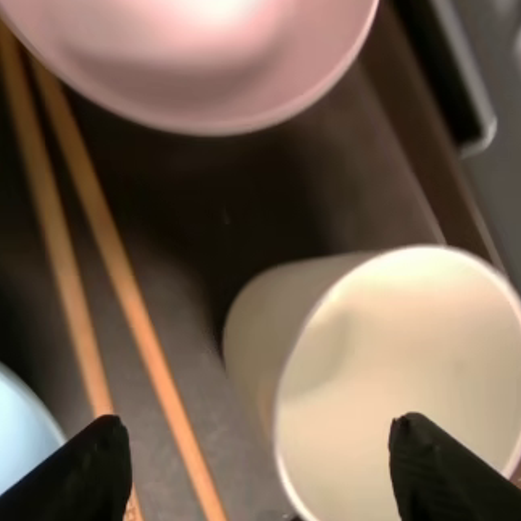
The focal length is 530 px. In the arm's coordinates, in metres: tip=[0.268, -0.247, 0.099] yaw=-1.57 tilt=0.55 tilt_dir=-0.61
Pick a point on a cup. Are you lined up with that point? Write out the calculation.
Cup: at (439, 355)
Going straight down, the gripper lands at: (157, 345)
Error right in the image ≈ 0.082 m
Error up in the image ≈ 0.002 m
Image right, in the arm's axes = (cos(yaw), sin(yaw)) = (cos(-1.57), sin(-1.57)) = (0.001, -1.000)
Image up, in the arm's axes = (-sin(yaw), cos(yaw)) = (1.000, 0.001)
Move = error right · image right + error up · image up = 0.082 · (0.001, -1.000) + 0.002 · (1.000, 0.001) = (0.002, -0.082) m
Target = tip + move = (0.268, -0.247) + (0.002, -0.082) = (0.270, -0.329) m
Distance to move = √(0.002² + (-0.082)²) = 0.082 m
Lined up (within 0.02 m)? 0.082 ≥ 0.02, so no
